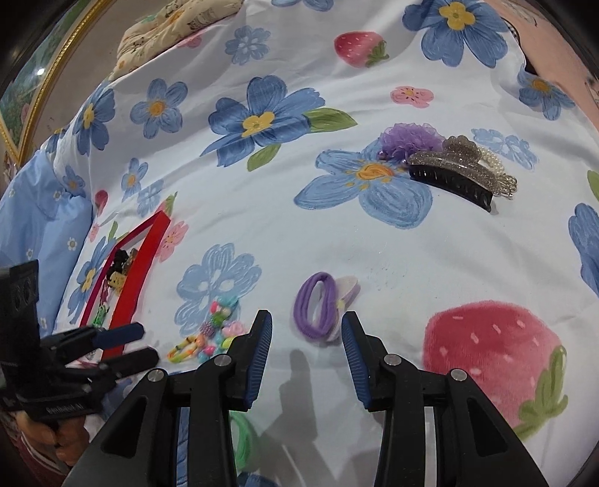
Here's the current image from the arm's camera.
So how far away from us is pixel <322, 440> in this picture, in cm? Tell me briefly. Roughly 10.5 centimeters from the viewpoint.
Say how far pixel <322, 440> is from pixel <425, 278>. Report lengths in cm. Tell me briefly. Just about 12.5 centimeters.
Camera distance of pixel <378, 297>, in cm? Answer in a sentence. It's about 14.9 centimeters away.
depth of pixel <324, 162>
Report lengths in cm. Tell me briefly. Looks like 27.2 centimeters.
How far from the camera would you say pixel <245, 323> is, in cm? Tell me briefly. Around 17.5 centimeters.
